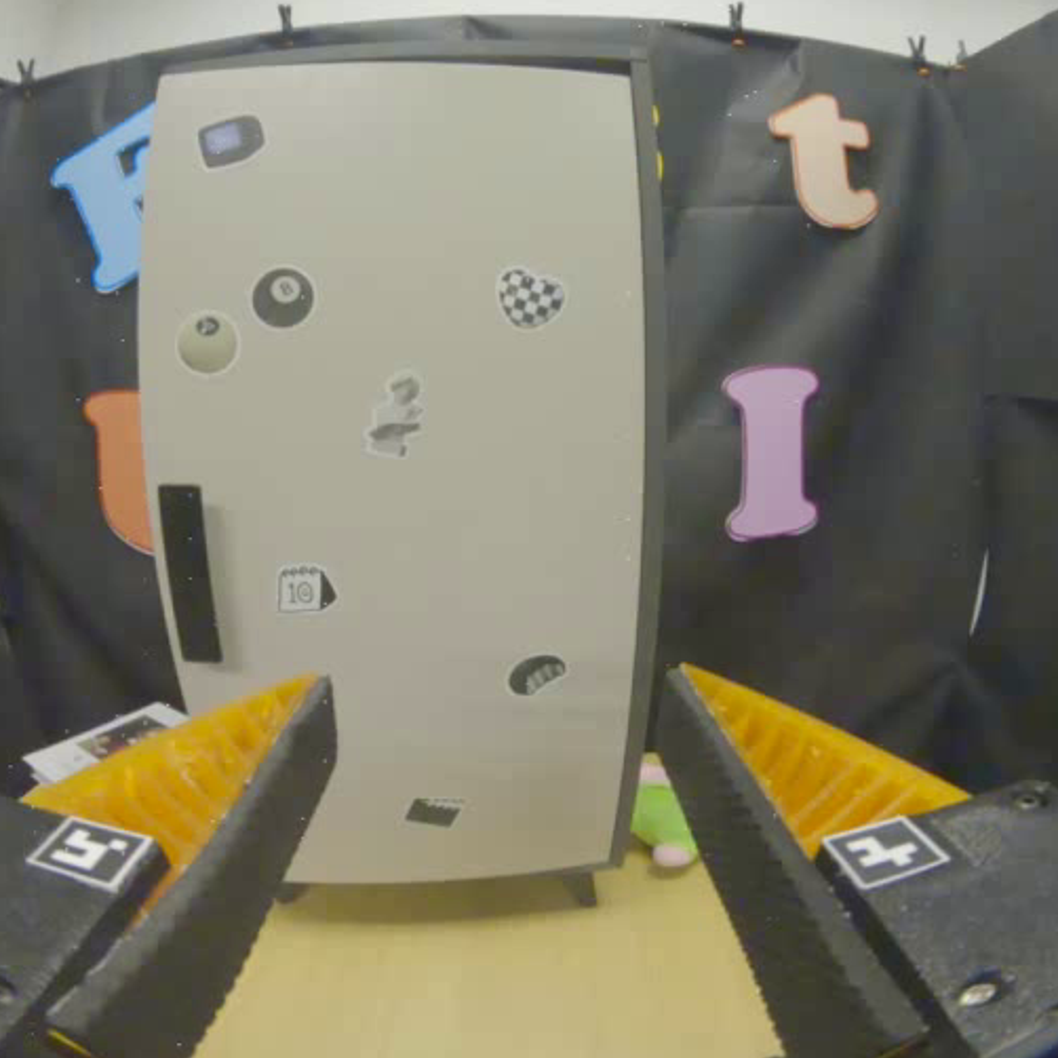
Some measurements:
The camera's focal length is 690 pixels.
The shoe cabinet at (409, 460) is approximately 0.377 m in width.
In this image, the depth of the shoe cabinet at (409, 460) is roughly 0.488 m.
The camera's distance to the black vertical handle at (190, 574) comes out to 0.474 m.
